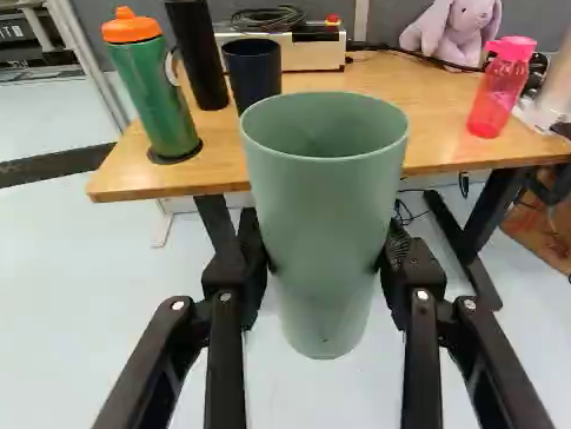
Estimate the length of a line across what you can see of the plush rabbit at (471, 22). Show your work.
Real size ~ 20.1 cm
Endpoints: (427, 10), (497, 30)
Size in the image = sqrt((497 - 427)**2 + (30 - 10)**2) = 73 px
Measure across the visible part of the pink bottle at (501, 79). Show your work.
Real size ~ 17.3 cm
Endpoints: (487, 137), (512, 36)
Size in the image = sqrt((512 - 487)**2 + (137 - 36)**2) = 104 px
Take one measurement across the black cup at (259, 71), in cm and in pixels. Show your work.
Real size ~ 7.6 cm
Endpoints: (230, 79), (280, 66)
Size in the image = sqrt((280 - 230)**2 + (79 - 66)**2) = 52 px
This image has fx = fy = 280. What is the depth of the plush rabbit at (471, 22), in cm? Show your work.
Distance = focal length * real size / size in the image = 280 * 20.1 / 73 = 77.1 cm
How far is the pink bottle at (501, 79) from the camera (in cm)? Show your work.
Distance = focal length * real size / size in the image = 280 * 17.3 / 104 = 46.6 cm
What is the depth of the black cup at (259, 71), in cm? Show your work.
Distance = focal length * real size / size in the image = 280 * 7.6 / 52 = 40.9 cm
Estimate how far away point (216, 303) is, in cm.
12.0
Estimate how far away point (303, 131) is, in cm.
15.9
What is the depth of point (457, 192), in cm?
138.9
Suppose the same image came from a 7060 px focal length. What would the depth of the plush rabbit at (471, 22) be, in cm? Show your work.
Distance = focal length * real size / size in the image = 7060 * 20.1 / 73 = 1943.9 cm
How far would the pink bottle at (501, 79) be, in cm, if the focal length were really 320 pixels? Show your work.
Distance = focal length * real size / size in the image = 320 * 17.3 / 104 = 53.2 cm
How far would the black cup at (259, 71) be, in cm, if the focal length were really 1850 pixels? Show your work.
Distance = focal length * real size / size in the image = 1850 * 7.6 / 52 = 270.4 cm
